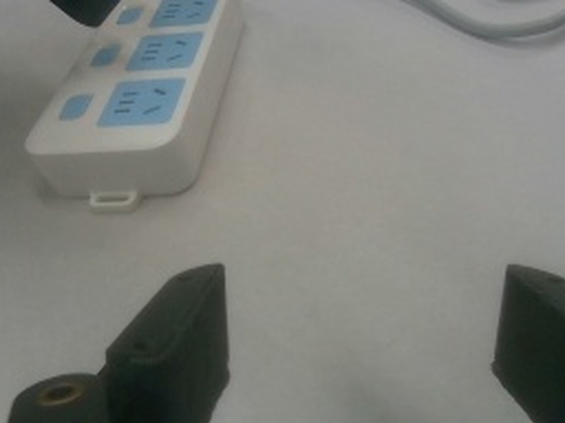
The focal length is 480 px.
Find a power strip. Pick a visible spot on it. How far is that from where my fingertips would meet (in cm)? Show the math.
Where the fingertips would meet: at (359, 292), depth ≈ 11.2 cm
Power strip: at (122, 128), depth ≈ 20.0 cm
Forward = object depth - fingertip depth = 20.0 - 11.2 = 8.8 cm
Right of the fingertips ≈ -9.2 cm
Down from the fingertips ≈ -6.3 cm
Total distance = sqrt(forward^2 + right^2 + down^2) = sqrt(8.8^2 + (-9.2)^2 + (-6.3)^2) = 14.2 cm
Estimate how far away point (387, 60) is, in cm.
25.7
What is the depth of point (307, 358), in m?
0.163
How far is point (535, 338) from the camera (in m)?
0.085
